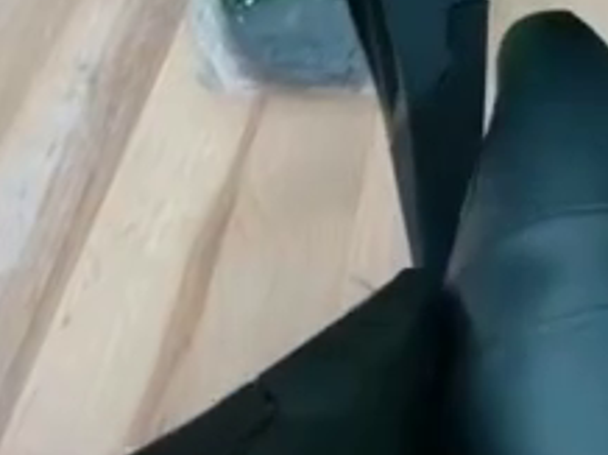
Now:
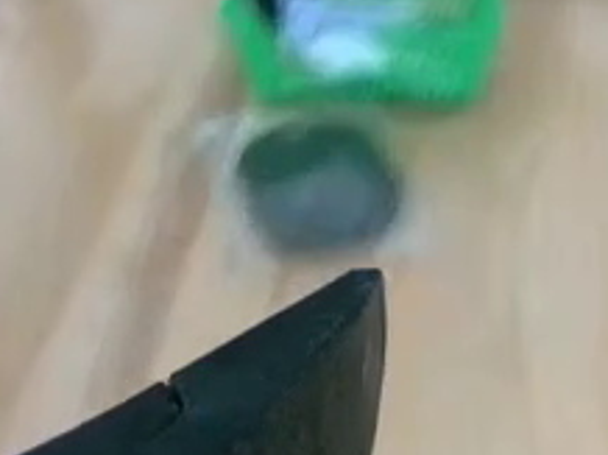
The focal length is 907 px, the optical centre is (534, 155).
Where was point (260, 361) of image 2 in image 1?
on the gripper
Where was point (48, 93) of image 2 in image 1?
out of view
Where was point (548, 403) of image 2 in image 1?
hidden
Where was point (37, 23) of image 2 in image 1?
out of view
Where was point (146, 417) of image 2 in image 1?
on the gripper
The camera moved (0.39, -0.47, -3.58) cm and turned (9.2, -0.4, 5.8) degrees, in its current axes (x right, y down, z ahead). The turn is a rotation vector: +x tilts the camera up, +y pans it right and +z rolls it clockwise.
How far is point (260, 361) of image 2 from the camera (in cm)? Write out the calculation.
Match in image 1: it moves with the camera, so can't triangulate
Depth by eye ≈ 7.9 cm
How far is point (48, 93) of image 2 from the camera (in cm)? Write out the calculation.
Match in image 1: out of view, so can't triangulate
Depth by eye ≈ 50.3 cm
